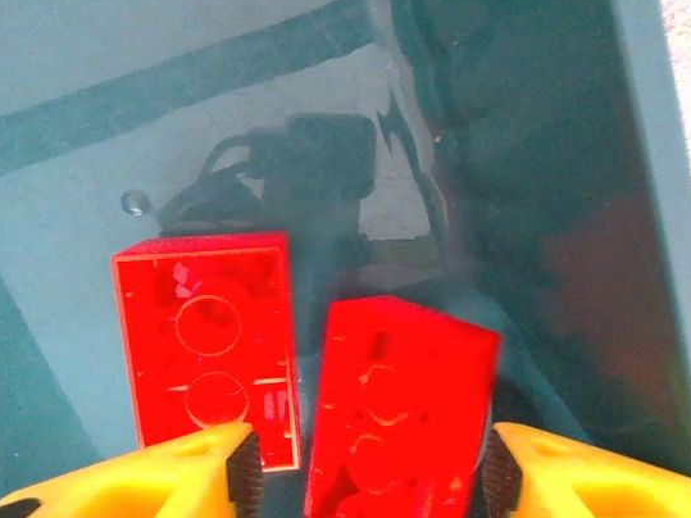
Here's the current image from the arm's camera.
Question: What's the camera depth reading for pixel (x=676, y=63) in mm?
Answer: 120

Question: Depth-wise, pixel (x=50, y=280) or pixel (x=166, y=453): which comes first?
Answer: pixel (x=166, y=453)

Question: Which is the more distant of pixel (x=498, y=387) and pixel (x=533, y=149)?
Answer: pixel (x=498, y=387)

